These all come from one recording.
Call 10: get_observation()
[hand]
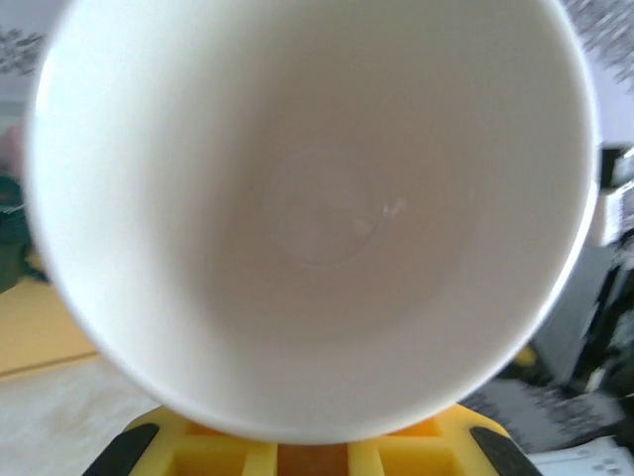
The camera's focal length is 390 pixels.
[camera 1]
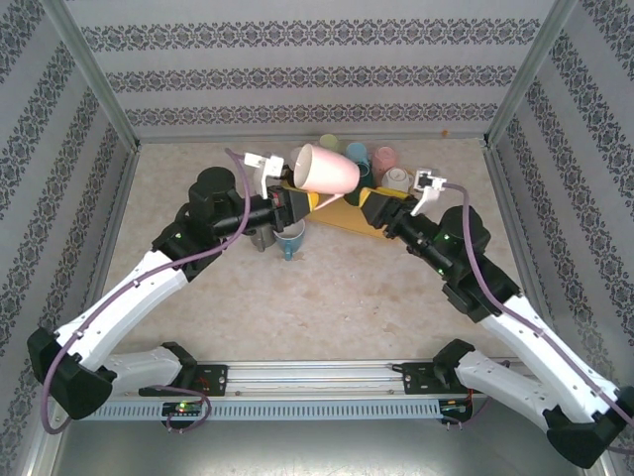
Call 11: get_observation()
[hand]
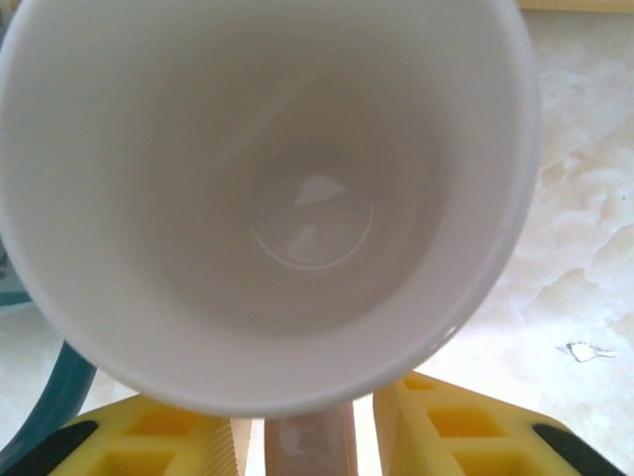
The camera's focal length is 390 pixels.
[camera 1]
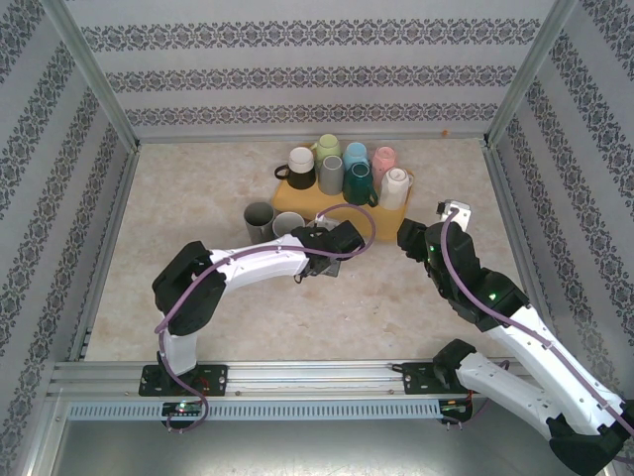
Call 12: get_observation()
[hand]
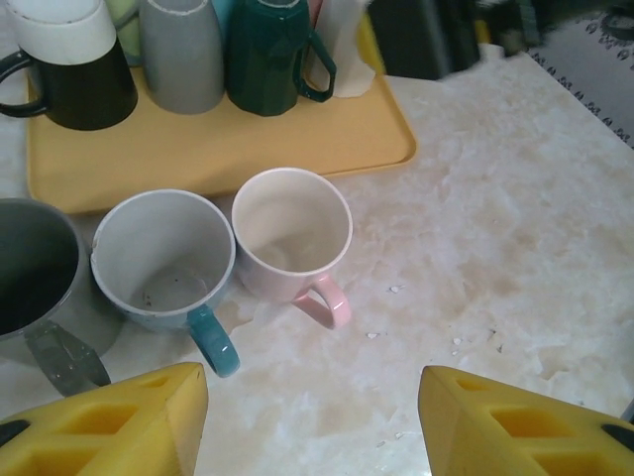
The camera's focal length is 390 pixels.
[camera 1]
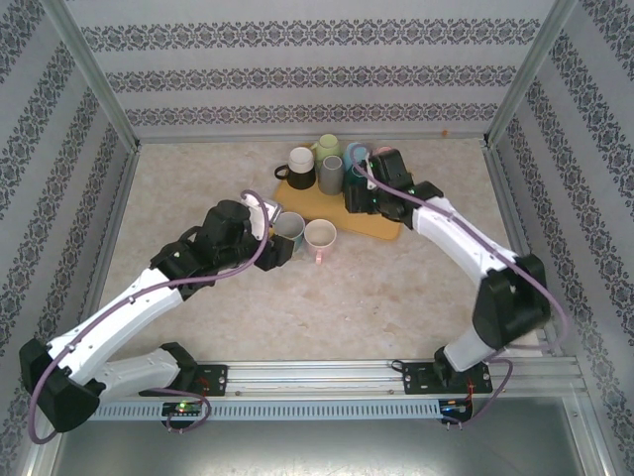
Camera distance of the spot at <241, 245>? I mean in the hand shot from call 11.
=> About 125 millimetres
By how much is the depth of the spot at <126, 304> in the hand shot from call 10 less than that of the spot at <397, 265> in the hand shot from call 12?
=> 315 millimetres
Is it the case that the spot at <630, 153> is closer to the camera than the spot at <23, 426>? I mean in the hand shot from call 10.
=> Yes
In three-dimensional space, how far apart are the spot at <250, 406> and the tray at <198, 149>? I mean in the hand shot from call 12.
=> About 243 millimetres
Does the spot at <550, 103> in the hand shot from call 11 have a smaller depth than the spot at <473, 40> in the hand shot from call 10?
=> No
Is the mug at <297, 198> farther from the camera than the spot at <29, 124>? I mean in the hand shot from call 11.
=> Yes
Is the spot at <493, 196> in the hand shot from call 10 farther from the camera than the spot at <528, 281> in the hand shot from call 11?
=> No
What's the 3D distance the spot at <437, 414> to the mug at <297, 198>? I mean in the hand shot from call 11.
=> About 91 millimetres
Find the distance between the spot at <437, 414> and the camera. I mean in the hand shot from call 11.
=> About 71 millimetres
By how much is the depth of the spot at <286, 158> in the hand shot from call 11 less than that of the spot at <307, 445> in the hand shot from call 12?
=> 150 millimetres
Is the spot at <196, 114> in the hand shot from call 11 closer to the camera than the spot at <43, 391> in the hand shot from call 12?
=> Yes
